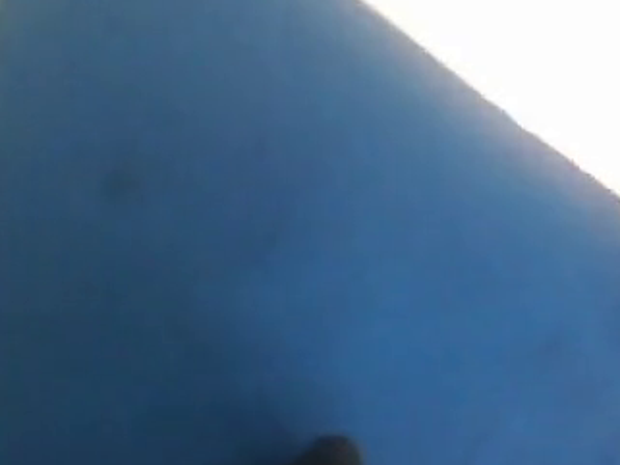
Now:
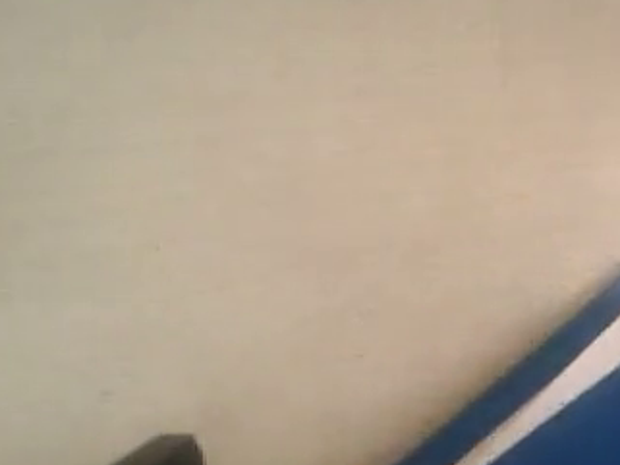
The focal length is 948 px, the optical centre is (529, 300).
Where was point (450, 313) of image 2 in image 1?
out of view
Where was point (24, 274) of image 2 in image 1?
out of view
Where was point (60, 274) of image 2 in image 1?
out of view
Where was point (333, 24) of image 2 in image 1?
out of view
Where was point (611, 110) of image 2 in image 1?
out of view
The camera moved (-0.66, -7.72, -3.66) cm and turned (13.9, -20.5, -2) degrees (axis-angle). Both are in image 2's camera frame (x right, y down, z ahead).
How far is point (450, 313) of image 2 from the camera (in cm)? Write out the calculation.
Same point in image 1: out of view, so can't triangulate
Depth by eye ~ 20.3 cm
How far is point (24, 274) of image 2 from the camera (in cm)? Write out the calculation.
Same point in image 1: out of view, so can't triangulate
Depth by eye ~ 15.5 cm
